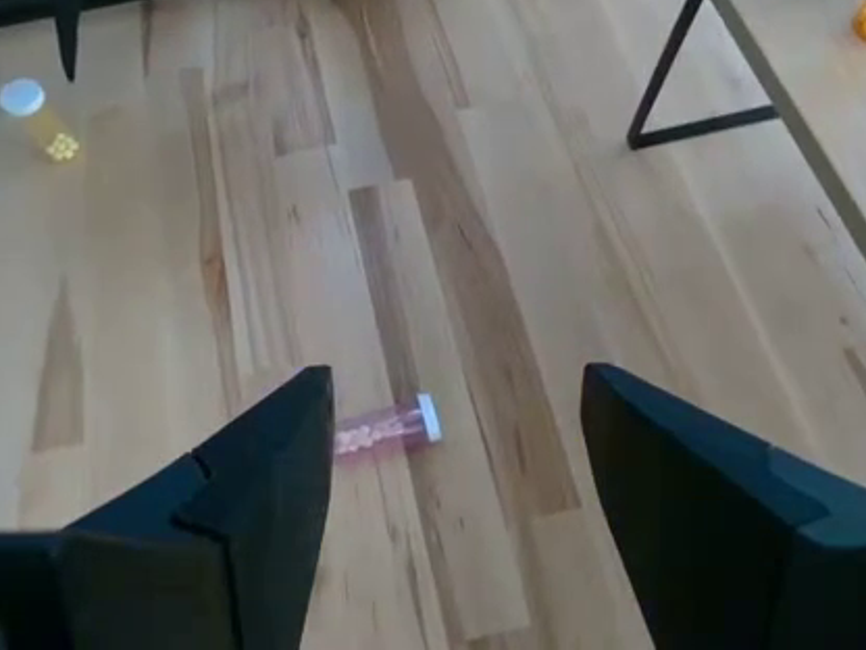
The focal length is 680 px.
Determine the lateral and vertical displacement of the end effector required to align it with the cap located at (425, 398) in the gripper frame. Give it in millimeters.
1 mm to the right, 140 mm down
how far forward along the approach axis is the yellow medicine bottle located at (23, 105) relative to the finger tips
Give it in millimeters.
336 mm
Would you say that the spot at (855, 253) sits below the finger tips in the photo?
no
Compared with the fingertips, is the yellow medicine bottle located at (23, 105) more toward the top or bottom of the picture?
top
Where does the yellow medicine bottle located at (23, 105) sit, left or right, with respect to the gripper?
left
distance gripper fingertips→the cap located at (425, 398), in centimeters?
27.1 cm
